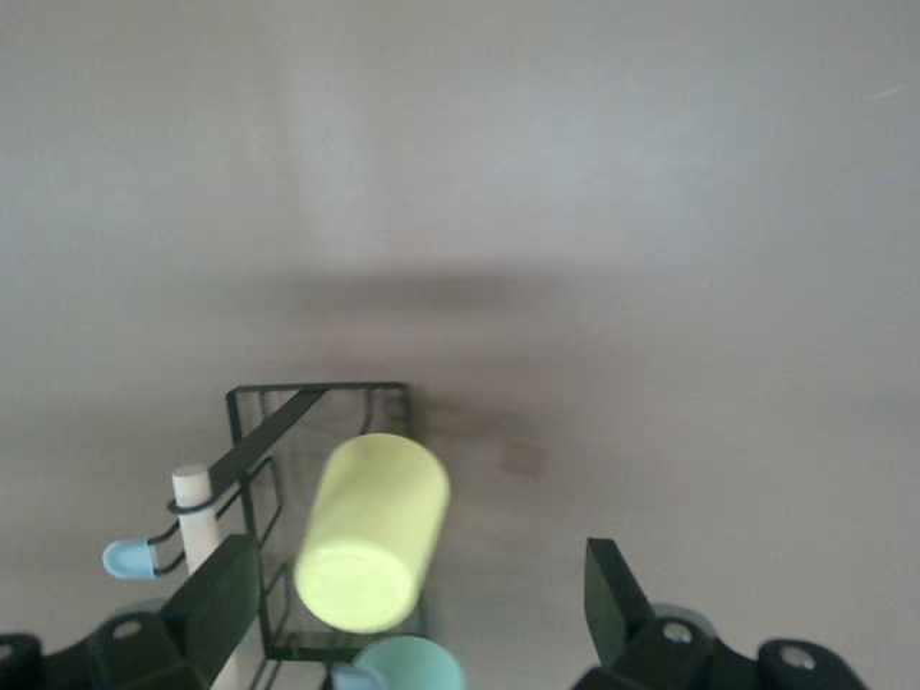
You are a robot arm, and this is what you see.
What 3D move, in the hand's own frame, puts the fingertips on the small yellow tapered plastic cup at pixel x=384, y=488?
29 millimeters to the left, 27 millimeters down, 121 millimeters forward.

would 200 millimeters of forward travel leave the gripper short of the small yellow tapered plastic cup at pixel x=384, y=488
No.

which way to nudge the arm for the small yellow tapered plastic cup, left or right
Left.

